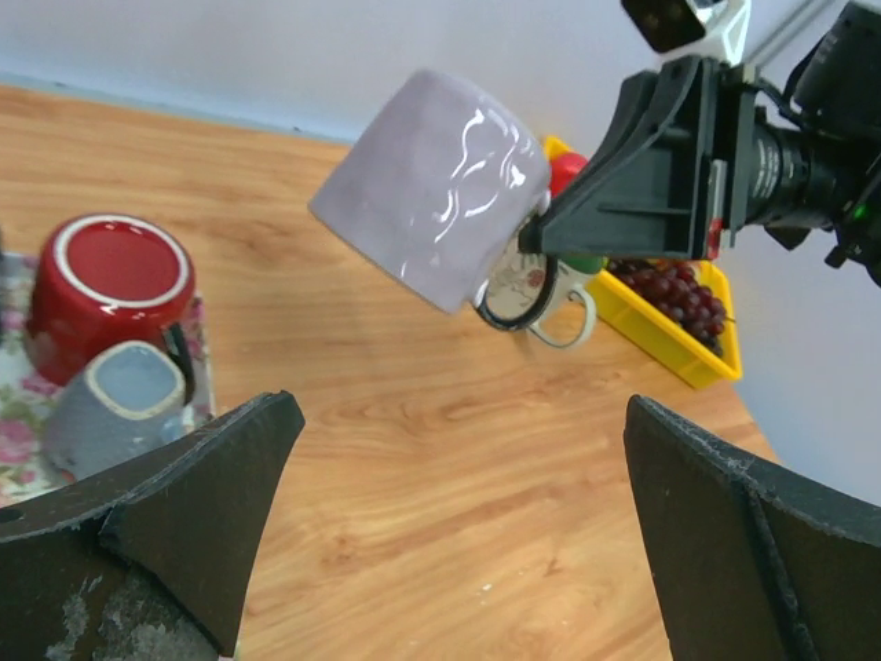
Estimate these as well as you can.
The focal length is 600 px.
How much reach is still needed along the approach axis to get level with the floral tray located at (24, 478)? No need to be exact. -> 7 centimetres
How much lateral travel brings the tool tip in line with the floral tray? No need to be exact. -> left: 24 centimetres
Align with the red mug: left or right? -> left
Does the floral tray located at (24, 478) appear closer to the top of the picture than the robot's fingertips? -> no
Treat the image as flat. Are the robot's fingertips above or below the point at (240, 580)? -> above
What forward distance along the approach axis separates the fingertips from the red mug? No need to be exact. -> 16 centimetres
